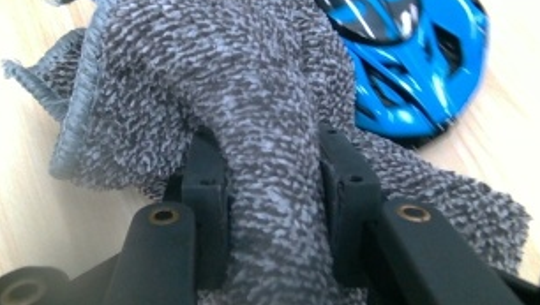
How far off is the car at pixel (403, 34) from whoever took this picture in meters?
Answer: about 0.133 metres
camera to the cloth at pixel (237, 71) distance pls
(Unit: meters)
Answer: about 0.084 metres
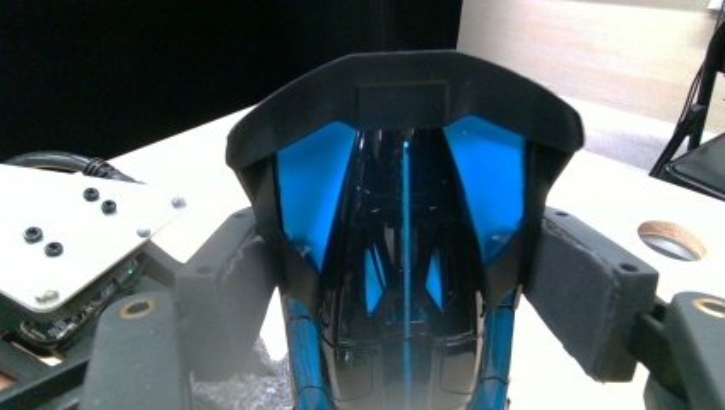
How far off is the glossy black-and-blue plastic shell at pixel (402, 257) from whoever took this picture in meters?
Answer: about 0.080 metres
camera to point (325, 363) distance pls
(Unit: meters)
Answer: about 0.085 metres
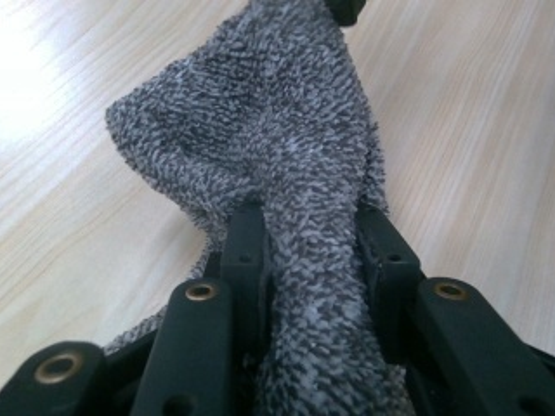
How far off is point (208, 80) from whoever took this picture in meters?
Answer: about 0.106 metres
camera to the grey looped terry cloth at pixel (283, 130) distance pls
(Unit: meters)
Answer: about 0.097 metres
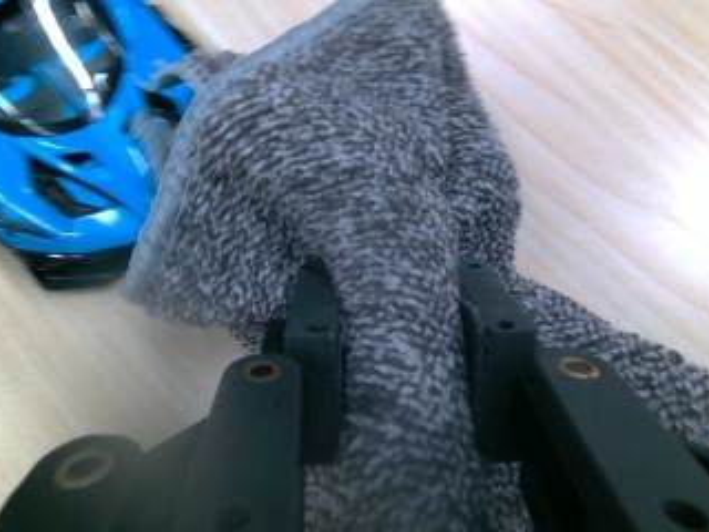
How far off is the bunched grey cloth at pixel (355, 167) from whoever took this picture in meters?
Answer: about 0.085 metres
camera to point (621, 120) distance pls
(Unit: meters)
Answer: about 0.164 metres
